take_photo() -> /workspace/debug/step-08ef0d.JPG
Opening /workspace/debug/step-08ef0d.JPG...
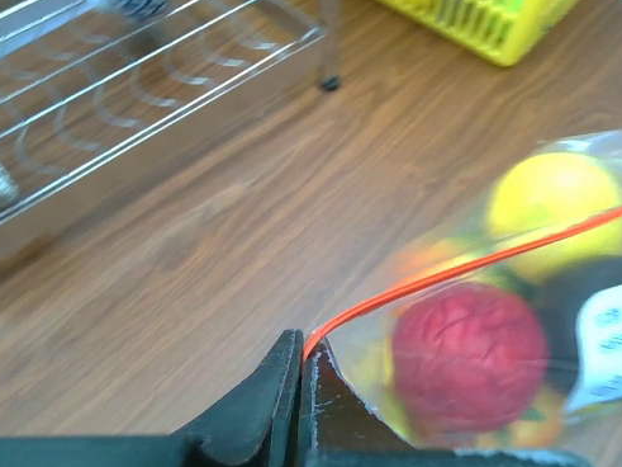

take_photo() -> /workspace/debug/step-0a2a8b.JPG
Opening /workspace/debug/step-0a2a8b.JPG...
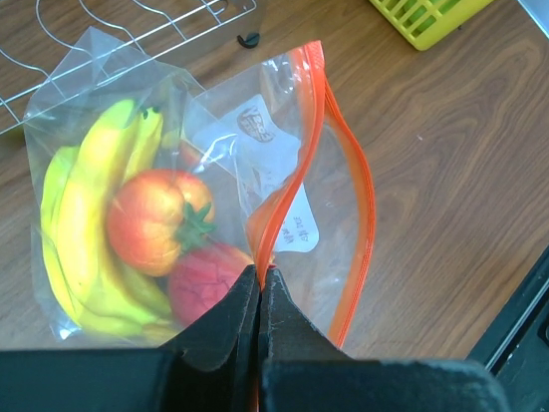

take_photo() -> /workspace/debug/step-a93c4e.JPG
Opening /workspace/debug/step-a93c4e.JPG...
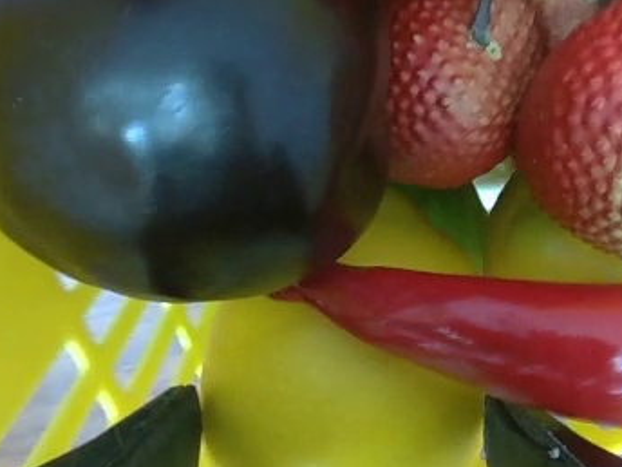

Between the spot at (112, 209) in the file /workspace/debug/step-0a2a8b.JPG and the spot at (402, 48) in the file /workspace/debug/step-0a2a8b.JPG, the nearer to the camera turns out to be the spot at (112, 209) in the file /workspace/debug/step-0a2a8b.JPG.
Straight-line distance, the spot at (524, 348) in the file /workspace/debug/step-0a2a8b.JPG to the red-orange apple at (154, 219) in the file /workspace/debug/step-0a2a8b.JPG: 42.3 cm.
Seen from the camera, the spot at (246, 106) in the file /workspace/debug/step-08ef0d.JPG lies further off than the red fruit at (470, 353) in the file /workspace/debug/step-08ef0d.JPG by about 26.7 cm.
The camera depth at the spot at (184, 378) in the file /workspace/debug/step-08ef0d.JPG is 37.0 cm.
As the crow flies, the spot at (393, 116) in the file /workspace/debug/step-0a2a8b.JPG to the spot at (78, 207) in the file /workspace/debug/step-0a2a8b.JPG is 33.9 cm.
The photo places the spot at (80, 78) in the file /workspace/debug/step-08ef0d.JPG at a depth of 53.5 cm.
